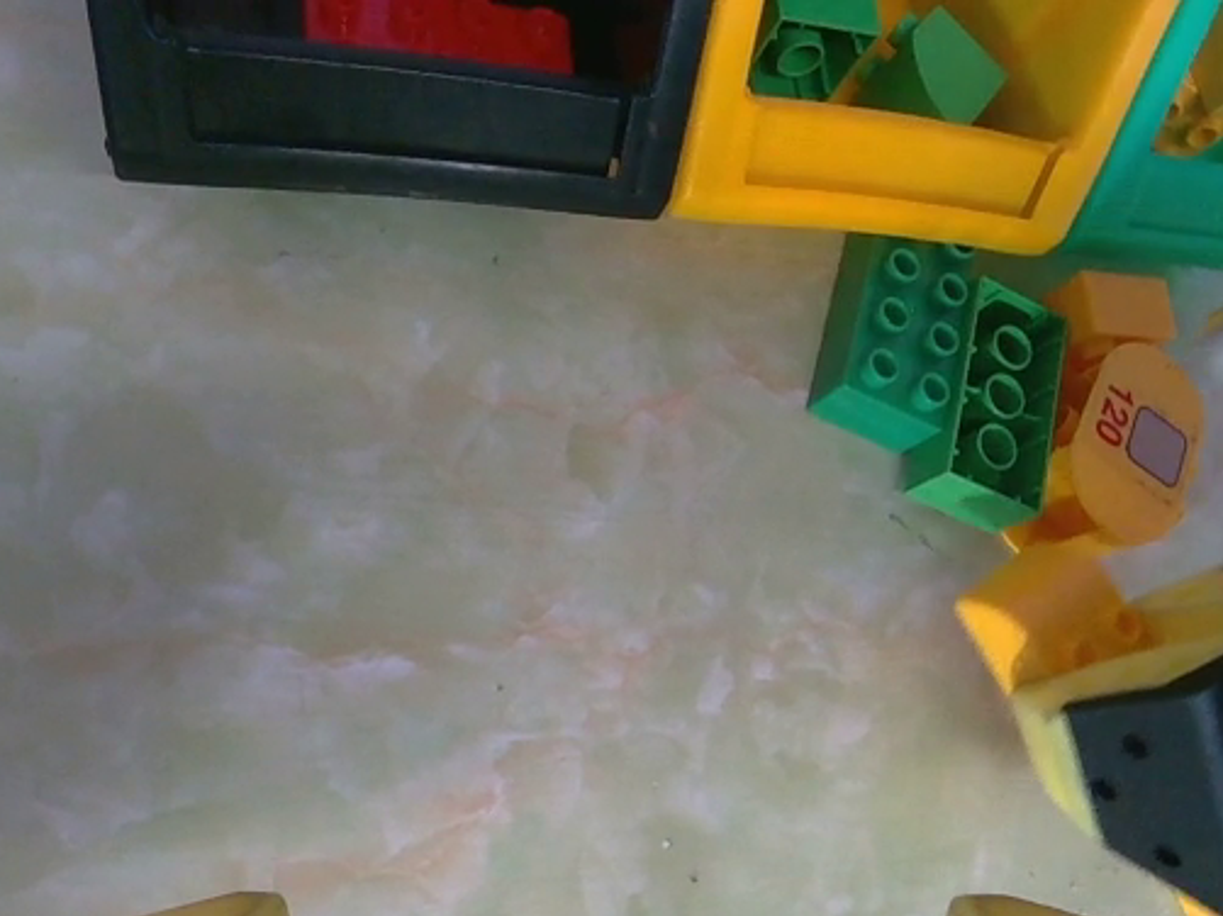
What width must the gripper clear to close on the studs-up green brick seen at (900, 317) in millimetres? Digits only.
39
Longest visible extent of the studs-up green brick seen at (900, 317) in millimetres? Digits only.
57
In this picture, how far from the camera is the studs-up green brick seen at (900, 317) in millimetres? Digits only.
256
What's the straight distance from the green lego seen at (812, 42) over to the studs-up green brick seen at (900, 317) in millimetres? Digits only.
79
